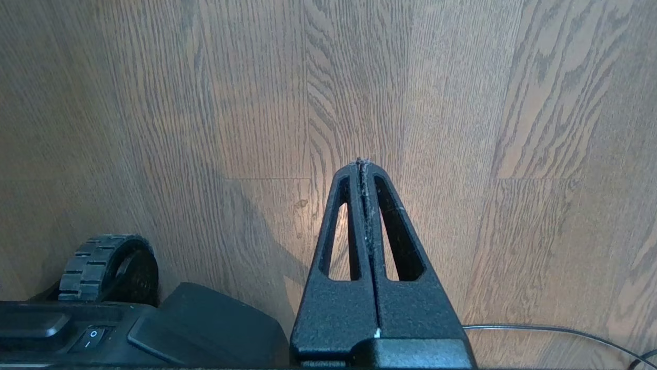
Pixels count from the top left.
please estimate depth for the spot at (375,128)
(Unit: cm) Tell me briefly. Somewhere near 44.3 centimetres.
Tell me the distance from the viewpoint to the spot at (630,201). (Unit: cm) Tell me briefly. I'd say 47.0 centimetres.
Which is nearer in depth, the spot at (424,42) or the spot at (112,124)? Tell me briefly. The spot at (424,42) is the nearer one.
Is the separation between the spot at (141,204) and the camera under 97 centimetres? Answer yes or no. Yes
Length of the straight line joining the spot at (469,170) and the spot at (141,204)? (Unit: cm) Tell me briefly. Approximately 47.7 centimetres.
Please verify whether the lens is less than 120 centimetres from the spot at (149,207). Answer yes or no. Yes
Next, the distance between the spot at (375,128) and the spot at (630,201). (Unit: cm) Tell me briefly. 38.0 centimetres or so.
